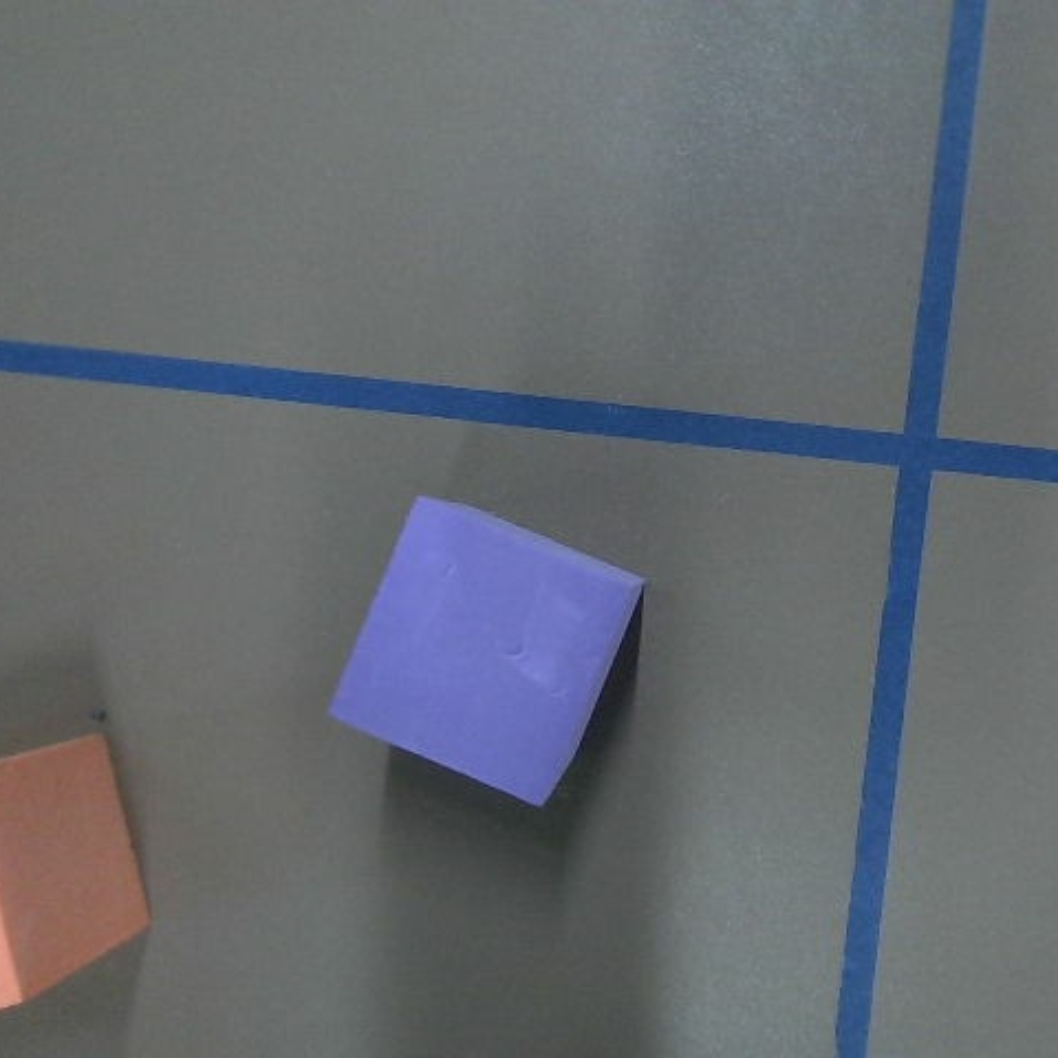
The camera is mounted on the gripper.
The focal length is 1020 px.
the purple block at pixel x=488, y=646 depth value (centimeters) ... 26
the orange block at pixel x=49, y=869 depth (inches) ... 11
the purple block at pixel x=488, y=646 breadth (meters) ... 0.06
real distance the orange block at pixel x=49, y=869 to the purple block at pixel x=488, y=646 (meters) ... 0.15
